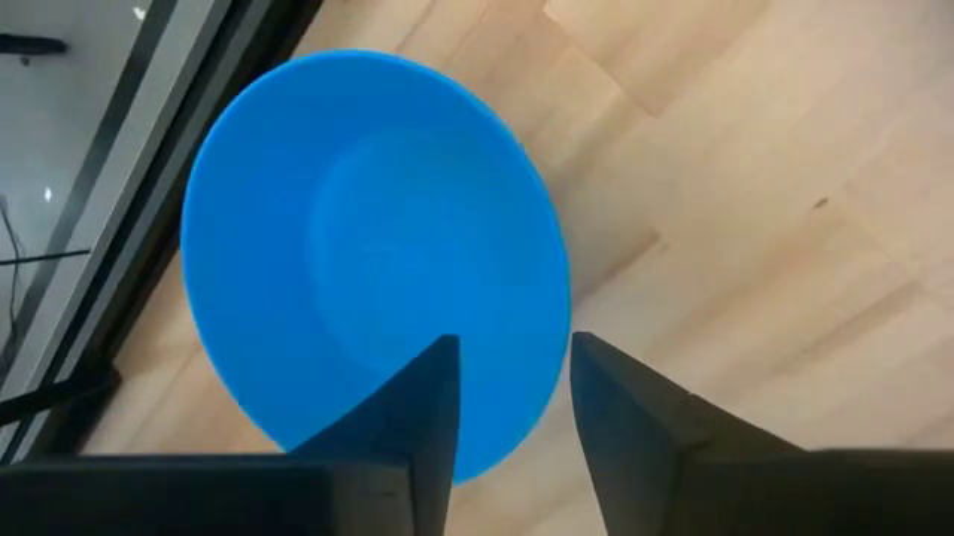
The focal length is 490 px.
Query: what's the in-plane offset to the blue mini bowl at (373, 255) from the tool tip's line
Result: Left by 44 millimetres and up by 4 millimetres.
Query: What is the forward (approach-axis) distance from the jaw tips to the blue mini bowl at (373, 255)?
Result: 59 millimetres.
